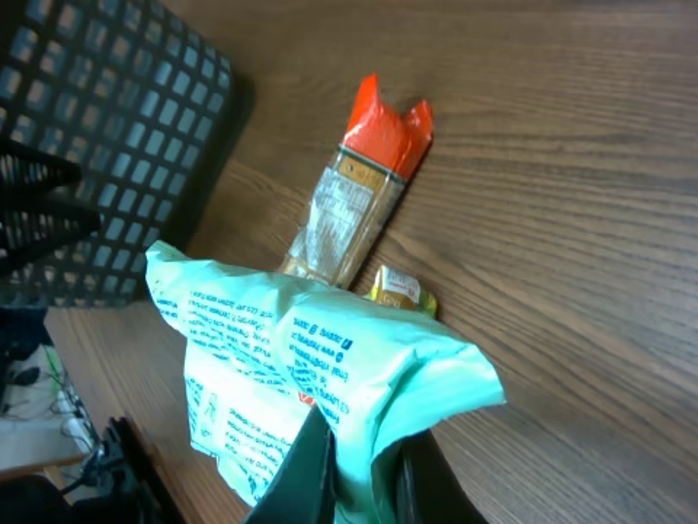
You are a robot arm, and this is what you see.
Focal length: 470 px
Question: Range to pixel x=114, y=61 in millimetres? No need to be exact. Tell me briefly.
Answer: In camera coordinates, pixel x=114, y=61 has a depth of 451 mm.

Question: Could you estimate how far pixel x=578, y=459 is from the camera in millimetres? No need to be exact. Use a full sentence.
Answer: In this image, the depth of pixel x=578, y=459 is roughly 274 mm.

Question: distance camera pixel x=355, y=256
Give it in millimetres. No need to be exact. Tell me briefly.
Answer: From the lens, pixel x=355, y=256 is about 397 mm away.

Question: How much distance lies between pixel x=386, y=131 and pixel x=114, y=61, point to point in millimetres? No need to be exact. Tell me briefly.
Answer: The estimated distance from pixel x=114, y=61 to pixel x=386, y=131 is 279 mm.

